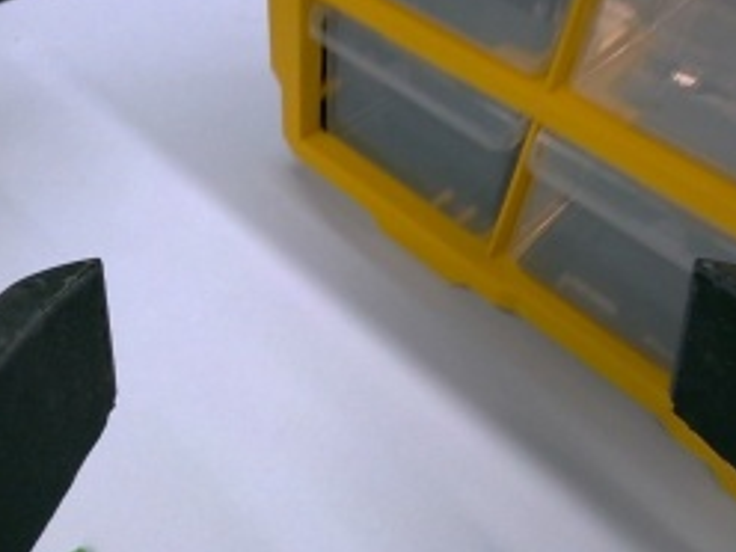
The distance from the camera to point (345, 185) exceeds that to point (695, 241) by 12.2 centimeters.
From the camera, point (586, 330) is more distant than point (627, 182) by 6.0 centimeters.
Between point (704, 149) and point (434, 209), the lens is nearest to point (704, 149).
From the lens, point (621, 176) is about 22.2 centimeters away.
